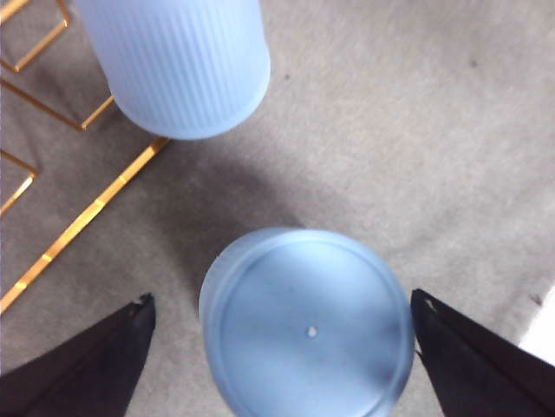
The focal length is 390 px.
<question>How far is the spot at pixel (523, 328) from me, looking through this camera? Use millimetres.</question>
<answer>approx. 239 millimeters</answer>
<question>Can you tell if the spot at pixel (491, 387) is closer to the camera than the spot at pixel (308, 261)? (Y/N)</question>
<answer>Y</answer>
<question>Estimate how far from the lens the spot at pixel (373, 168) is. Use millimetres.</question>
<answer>approx. 250 millimeters</answer>
